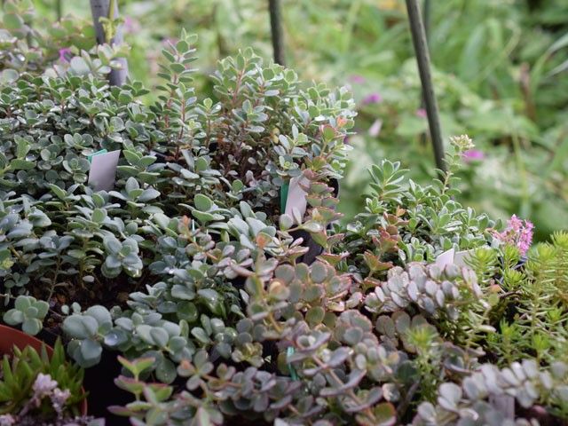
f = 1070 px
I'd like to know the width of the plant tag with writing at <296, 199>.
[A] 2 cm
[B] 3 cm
A

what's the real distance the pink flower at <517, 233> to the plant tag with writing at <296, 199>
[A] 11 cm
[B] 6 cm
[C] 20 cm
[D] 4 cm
C

